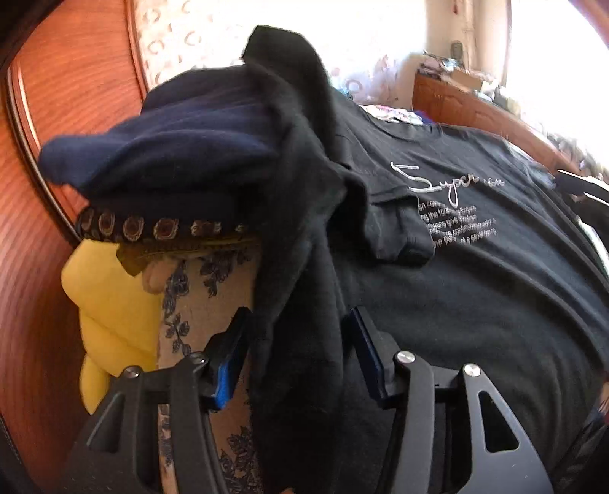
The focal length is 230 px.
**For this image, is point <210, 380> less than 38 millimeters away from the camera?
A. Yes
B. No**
B

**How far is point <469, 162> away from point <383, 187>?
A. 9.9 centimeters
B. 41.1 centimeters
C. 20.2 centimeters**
C

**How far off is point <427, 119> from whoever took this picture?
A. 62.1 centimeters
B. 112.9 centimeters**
B

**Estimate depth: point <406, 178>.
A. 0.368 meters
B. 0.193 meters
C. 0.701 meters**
B

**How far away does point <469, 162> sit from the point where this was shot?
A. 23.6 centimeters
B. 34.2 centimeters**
A

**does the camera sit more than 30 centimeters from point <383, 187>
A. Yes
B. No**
B

